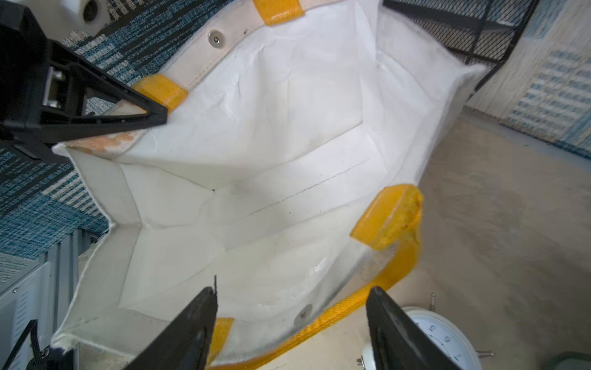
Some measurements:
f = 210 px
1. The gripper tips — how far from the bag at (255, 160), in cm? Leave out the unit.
23.8
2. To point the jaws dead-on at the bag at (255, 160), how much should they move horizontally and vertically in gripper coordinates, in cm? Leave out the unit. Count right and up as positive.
[-5.7, -2.3]
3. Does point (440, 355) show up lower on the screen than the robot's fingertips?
yes
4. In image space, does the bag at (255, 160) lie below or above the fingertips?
above
